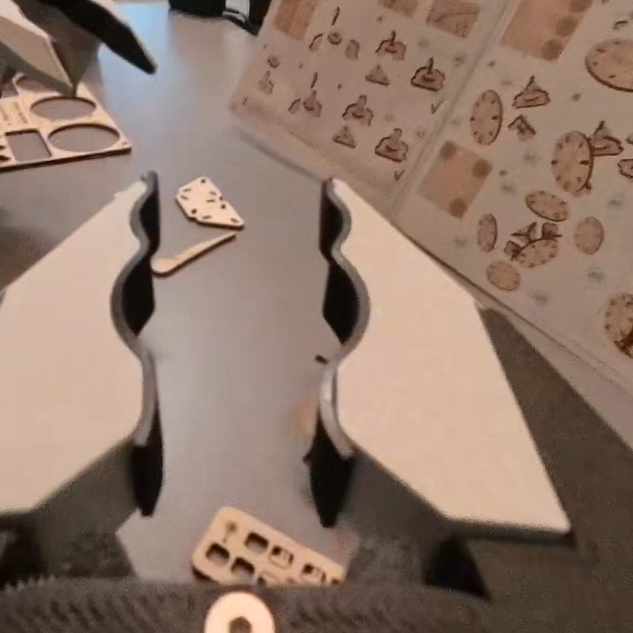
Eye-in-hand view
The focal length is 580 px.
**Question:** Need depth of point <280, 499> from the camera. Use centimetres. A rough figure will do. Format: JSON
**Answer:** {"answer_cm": 22}

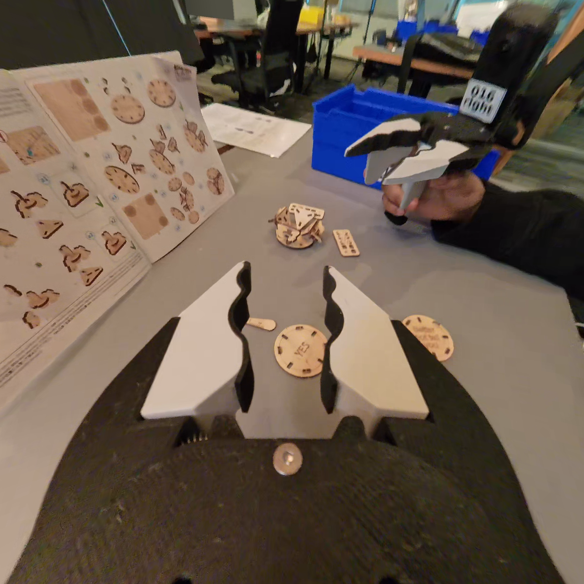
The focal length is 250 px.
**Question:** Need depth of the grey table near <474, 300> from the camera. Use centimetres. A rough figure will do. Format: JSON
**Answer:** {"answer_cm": 29}

